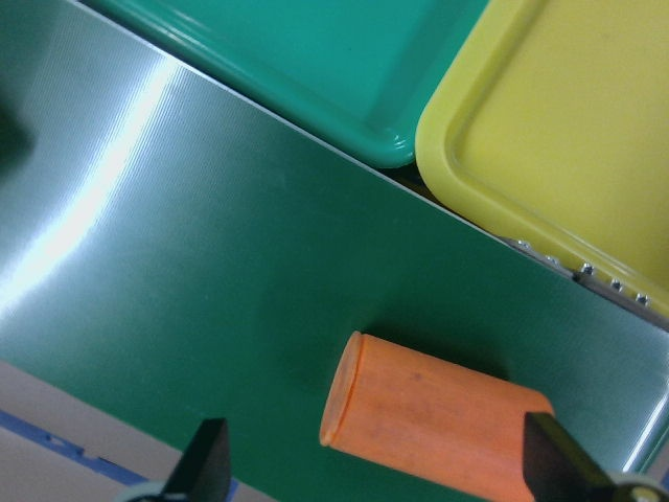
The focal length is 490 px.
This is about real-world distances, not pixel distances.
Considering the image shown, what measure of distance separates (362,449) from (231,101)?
0.146 meters

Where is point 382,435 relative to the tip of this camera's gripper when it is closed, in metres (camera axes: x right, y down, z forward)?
(0.005, 0.010, 0.019)

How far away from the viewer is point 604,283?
0.209m

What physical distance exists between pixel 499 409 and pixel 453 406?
0.75 inches

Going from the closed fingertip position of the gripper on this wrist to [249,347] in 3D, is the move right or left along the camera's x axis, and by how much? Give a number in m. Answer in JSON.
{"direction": "left", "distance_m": 0.049}

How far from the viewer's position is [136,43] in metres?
0.197

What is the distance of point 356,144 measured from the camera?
0.244 meters

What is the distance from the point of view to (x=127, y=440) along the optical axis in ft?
0.962

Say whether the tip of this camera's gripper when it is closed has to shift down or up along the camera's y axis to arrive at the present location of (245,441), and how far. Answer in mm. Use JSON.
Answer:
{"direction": "down", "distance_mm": 26}

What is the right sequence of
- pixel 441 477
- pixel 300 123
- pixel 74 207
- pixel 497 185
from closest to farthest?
pixel 441 477 < pixel 74 207 < pixel 300 123 < pixel 497 185

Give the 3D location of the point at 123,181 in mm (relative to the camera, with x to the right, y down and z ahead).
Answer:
(-89, -29, 203)

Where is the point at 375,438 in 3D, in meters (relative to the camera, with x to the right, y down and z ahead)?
(0.014, 0.069, 0.179)

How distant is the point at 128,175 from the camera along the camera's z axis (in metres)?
0.203

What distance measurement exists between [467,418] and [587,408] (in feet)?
0.225

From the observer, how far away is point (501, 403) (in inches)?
7.41

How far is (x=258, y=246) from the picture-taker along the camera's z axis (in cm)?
20.6

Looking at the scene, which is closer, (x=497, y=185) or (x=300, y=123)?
(x=300, y=123)

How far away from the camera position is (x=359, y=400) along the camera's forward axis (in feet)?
0.584

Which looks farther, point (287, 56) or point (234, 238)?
point (287, 56)

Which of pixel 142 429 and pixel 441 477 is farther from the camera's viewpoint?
pixel 142 429

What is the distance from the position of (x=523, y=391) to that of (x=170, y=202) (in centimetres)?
16.5

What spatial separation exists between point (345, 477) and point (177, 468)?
4.61 inches

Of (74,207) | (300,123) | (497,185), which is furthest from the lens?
(497,185)

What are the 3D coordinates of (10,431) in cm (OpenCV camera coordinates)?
(-19.8, 11.0, 29.3)

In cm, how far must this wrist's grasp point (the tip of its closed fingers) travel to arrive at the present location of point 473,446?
4.6

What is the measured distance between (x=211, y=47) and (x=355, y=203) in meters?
0.115

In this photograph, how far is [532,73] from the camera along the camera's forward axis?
263 millimetres
